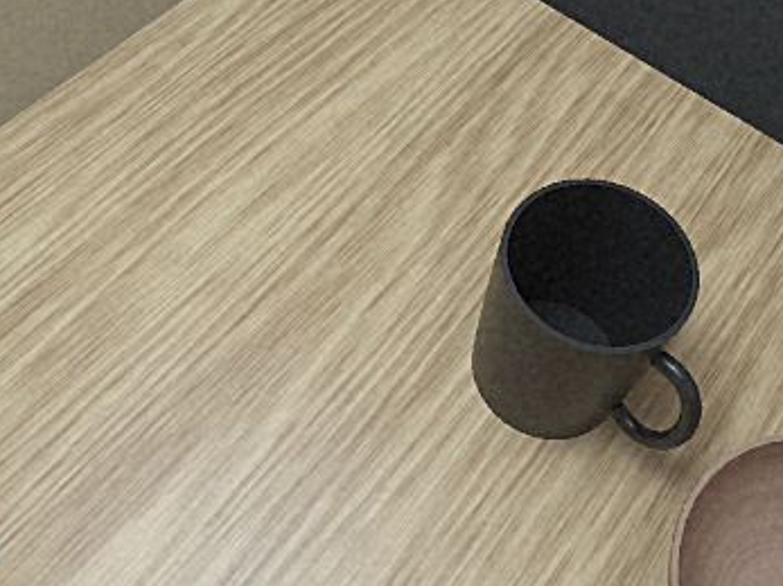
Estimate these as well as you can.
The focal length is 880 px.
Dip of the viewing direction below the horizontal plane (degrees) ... 62
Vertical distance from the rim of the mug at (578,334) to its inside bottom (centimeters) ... 12.2
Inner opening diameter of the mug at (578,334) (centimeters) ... 9.0
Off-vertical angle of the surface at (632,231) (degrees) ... 0
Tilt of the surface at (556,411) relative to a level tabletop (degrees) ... 88
